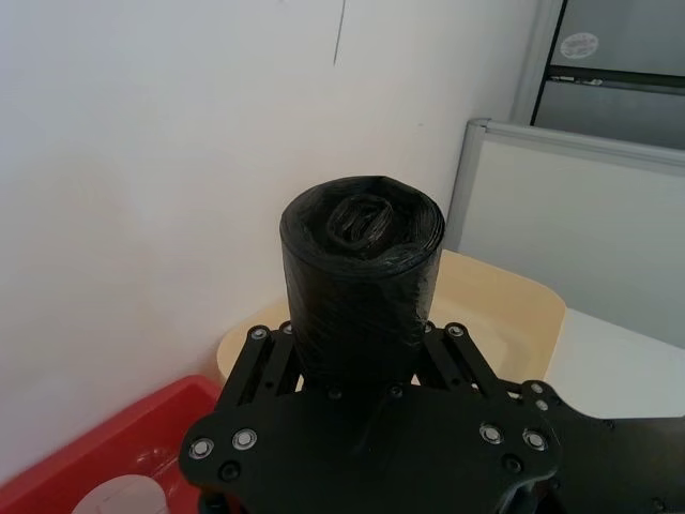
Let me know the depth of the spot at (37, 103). Around 21.0 centimeters
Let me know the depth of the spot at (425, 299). Around 11.6 centimeters
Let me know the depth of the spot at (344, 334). Around 11.1 centimeters
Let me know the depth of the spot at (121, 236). Around 27.4 centimeters
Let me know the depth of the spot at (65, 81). Around 21.8 centimeters
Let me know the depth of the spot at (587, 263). Around 73.2 centimeters
